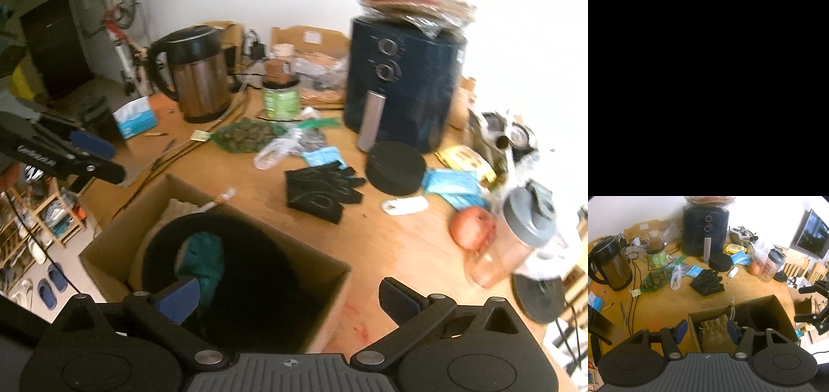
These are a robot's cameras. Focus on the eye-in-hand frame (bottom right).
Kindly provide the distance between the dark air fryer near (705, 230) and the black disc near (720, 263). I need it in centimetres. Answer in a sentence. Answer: Between the dark air fryer near (705, 230) and the black disc near (720, 263), the distance is 18.3 centimeters.
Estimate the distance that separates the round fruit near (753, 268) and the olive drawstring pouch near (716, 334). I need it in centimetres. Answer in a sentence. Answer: The distance from the round fruit near (753, 268) to the olive drawstring pouch near (716, 334) is 45.2 centimeters.
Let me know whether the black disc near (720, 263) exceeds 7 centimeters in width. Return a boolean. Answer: true
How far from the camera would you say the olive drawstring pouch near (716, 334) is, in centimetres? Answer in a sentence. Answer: The olive drawstring pouch near (716, 334) has a depth from the camera of 24.0 centimeters.
